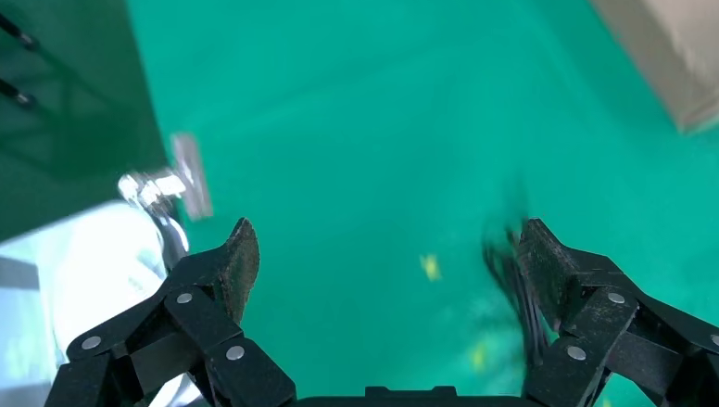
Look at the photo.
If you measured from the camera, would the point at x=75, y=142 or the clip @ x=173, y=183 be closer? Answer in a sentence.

Out of the point at x=75, y=142 and the clip @ x=173, y=183, closest to the camera is the clip @ x=173, y=183.

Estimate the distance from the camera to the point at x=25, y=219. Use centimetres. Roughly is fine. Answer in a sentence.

Along the camera's viewing axis, the point at x=25, y=219 is 114 cm out.

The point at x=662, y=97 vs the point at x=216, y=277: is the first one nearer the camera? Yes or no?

No.

